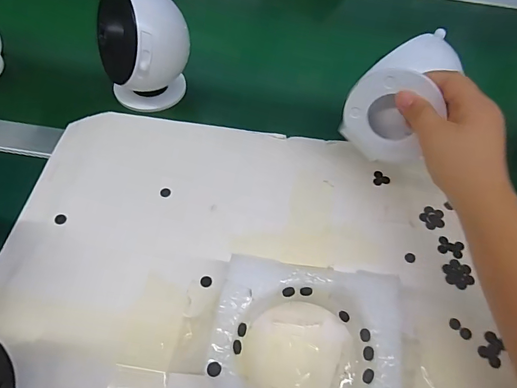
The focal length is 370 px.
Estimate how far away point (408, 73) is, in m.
0.311
